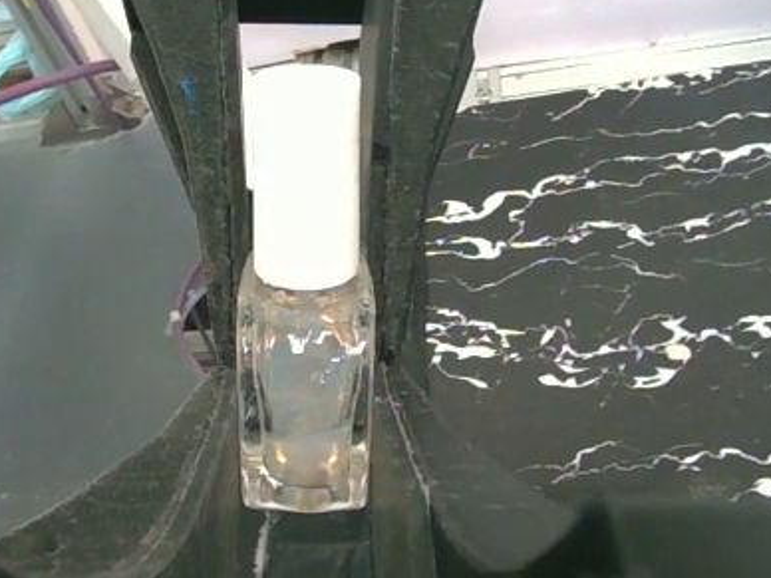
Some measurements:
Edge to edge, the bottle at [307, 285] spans 0.8 inches.
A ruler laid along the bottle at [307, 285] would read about 2.7 inches.
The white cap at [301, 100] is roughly 0.6 inches across.
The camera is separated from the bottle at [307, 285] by 5.0 inches.
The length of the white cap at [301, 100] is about 1.3 inches.
